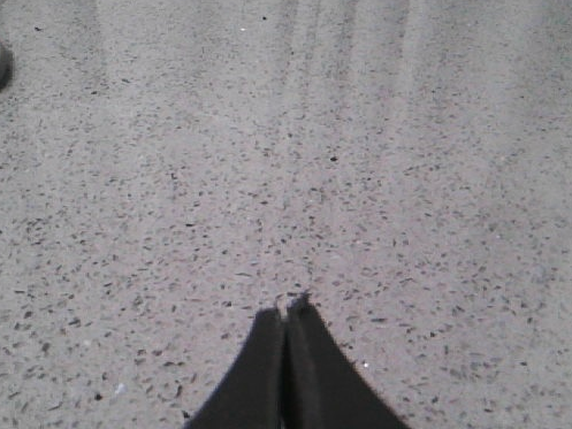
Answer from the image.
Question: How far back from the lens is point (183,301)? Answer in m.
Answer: That's 0.187 meters.

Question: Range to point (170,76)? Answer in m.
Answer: Point (170,76) sits about 0.309 meters away.

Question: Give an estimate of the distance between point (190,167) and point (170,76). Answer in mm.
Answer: Just about 87 millimeters.

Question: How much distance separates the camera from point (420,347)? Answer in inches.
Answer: It's about 7.1 inches away.

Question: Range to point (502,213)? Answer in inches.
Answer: Maybe 9.3 inches.

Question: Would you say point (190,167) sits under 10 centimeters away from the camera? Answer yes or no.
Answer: No.

